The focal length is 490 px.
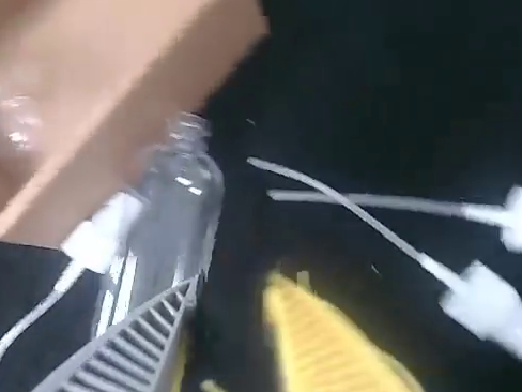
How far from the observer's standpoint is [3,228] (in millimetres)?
214

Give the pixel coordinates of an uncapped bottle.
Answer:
(172,209)

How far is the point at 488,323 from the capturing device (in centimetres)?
20.1

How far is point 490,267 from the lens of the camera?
0.676 ft

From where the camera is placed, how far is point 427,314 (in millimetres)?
209

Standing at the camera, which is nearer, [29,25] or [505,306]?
[505,306]

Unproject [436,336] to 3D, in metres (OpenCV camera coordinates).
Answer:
(0.074, 0.059, 0.206)

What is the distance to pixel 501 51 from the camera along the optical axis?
0.739 feet

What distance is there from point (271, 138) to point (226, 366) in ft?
0.375

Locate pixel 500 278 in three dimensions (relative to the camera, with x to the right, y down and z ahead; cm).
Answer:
(9.9, 3.4, 20.4)

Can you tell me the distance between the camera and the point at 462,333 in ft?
0.668

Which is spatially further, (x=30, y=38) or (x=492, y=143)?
(x=30, y=38)

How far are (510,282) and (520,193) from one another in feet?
0.124

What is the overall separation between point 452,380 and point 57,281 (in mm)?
206

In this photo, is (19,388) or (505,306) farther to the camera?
(19,388)

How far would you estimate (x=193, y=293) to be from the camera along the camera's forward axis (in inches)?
4.66

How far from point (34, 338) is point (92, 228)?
0.073 meters

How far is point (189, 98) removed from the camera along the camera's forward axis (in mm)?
248
